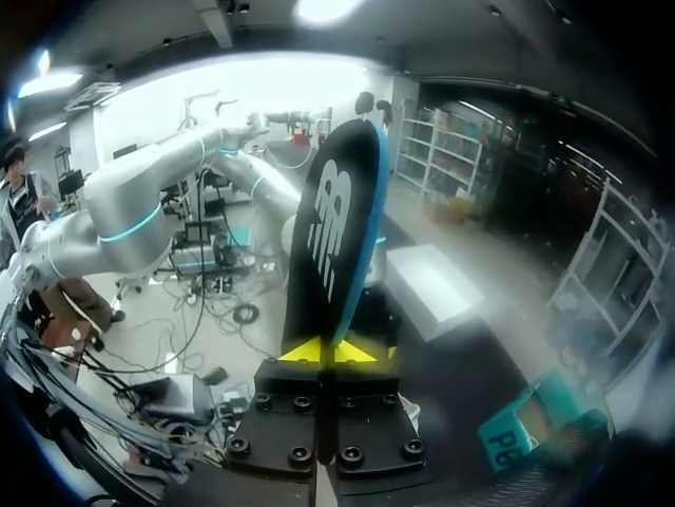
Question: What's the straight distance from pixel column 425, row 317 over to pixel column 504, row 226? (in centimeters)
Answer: about 437.8 centimeters

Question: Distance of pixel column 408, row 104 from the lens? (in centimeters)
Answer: about 416.6 centimeters

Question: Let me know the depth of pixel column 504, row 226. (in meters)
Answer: about 3.478 meters

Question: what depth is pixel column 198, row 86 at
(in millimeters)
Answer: about 2412 millimeters

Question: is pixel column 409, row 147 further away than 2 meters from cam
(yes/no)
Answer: yes

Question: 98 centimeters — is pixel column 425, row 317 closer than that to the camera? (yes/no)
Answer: yes

